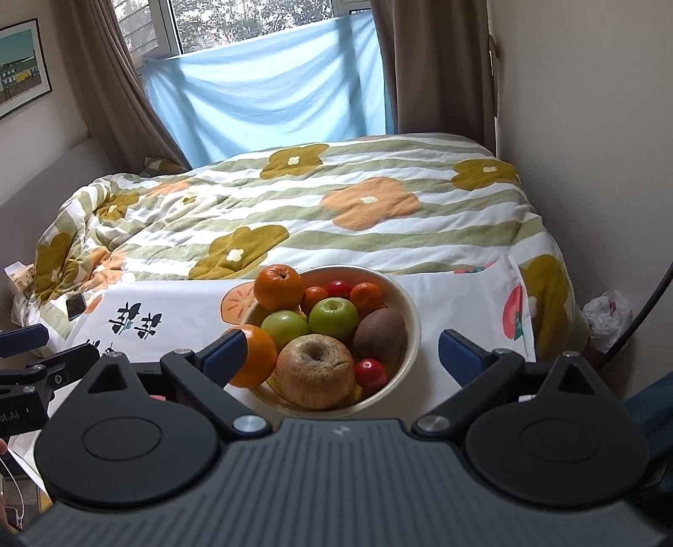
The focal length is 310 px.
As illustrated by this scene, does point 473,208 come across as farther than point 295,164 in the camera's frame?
No

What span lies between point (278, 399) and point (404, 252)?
52.0 cm

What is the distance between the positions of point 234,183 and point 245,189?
0.103m

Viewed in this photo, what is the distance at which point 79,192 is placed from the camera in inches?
37.51

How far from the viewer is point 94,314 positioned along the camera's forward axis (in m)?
0.451

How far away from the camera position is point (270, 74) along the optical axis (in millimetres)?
1385

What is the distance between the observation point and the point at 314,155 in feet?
4.000

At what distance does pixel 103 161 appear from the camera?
1.400 m

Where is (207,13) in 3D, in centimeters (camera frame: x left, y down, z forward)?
(69.7, -130.1, 115.9)

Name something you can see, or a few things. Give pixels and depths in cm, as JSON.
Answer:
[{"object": "floral striped quilt", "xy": [337, 211], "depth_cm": 90.2}]

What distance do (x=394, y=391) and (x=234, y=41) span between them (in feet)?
5.633

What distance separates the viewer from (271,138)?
63.03 inches

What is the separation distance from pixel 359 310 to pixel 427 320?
0.082 meters

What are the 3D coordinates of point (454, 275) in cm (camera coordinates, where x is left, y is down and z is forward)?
(-15.4, 2.1, 40.2)

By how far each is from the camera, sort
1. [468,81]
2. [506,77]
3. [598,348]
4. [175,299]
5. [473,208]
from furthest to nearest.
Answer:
[468,81] → [506,77] → [473,208] → [598,348] → [175,299]

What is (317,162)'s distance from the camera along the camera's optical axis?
3.874ft

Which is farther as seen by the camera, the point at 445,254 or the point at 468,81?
the point at 468,81

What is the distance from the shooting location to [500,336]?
0.312 metres
